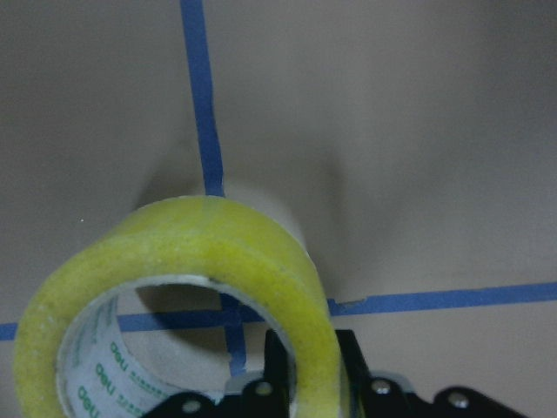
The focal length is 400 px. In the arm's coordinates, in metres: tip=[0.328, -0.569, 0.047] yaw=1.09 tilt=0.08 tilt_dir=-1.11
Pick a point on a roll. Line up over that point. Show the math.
Roll: at (76, 370)
Where the gripper would land: (310, 355)
Error right in the image ≈ -0.092 m
Error up in the image ≈ -0.003 m
Image right, in the arm's axes = (cos(yaw), sin(yaw)) = (cos(1.09), sin(1.09)) = (0.462, 0.887)
Image up, in the arm's axes = (-sin(yaw), cos(yaw)) = (-0.887, 0.462)
Move = error right * image right + error up * image up = -0.092 * (0.462, 0.887) + (-0.003) * (-0.887, 0.462) = (-0.040, -0.083) m
Target = tip + move = (0.328, -0.569) + (-0.040, -0.083) = (0.288, -0.652) m
Length of the move = sqrt((-0.040)^2 + (-0.083)^2) = 0.092 m
Lined up before moving (within 0.02 m)? 0.092 >= 0.02, so no
